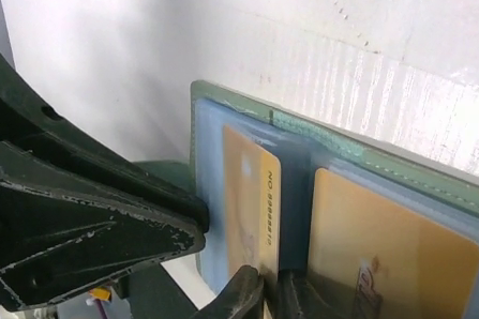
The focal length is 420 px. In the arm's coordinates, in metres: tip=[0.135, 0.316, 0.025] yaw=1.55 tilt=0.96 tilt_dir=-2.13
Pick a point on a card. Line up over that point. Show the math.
Card: pixel (395, 273)
Where the gripper would land: (303, 261)
Error right in the image ≈ 0.045 m
Error up in the image ≈ 0.018 m (as if seen from straight overhead; perspective puts the point's pixel below the landing spot)
Image right, in the arm's axes = (cos(yaw), sin(yaw)) = (cos(1.55), sin(1.55)) = (0.021, 1.000)
Image up, in the arm's axes = (-sin(yaw), cos(yaw)) = (-1.000, 0.021)
Move = error right × image right + error up × image up = 0.045 × (0.021, 1.000) + 0.018 × (-1.000, 0.021) = (-0.017, 0.045) m
New position = tip + move = (0.135, 0.316) + (-0.017, 0.045) = (0.118, 0.361) m
Length of the move = √((-0.017)² + 0.045²) = 0.048 m
Lined up already (within 0.02 m)? 0.048 ≥ 0.02, so no
